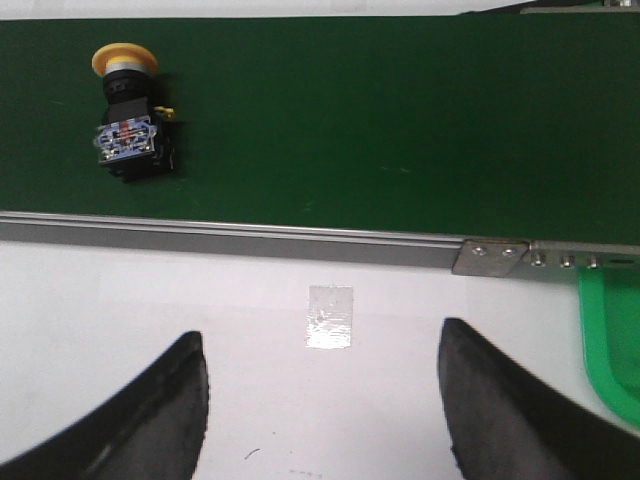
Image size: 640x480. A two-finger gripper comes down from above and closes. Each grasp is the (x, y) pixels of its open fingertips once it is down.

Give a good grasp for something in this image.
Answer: [[98, 116], [185, 110]]

